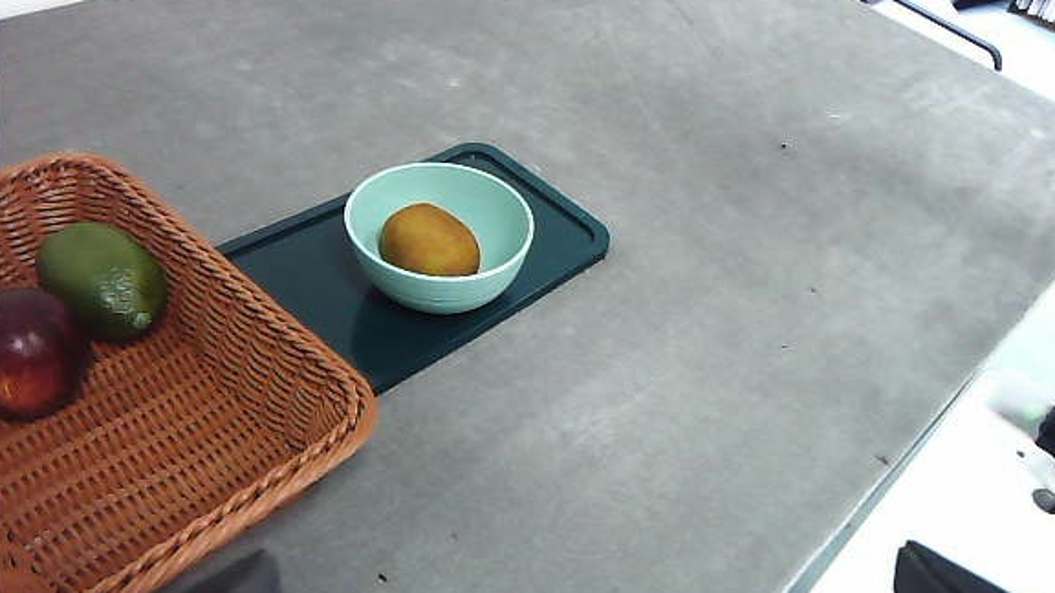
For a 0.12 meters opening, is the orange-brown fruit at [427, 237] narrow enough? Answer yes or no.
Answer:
Yes.
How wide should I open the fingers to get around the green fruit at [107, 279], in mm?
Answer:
Approx. 72 millimeters.
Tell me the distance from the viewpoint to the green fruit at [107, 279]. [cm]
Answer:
Approx. 45.6 centimeters.
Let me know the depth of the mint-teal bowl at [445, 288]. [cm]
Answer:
Approx. 52.0 centimeters.
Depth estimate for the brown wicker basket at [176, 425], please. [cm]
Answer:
Approx. 46.0 centimeters.
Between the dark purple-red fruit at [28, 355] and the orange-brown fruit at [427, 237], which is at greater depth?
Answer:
The orange-brown fruit.
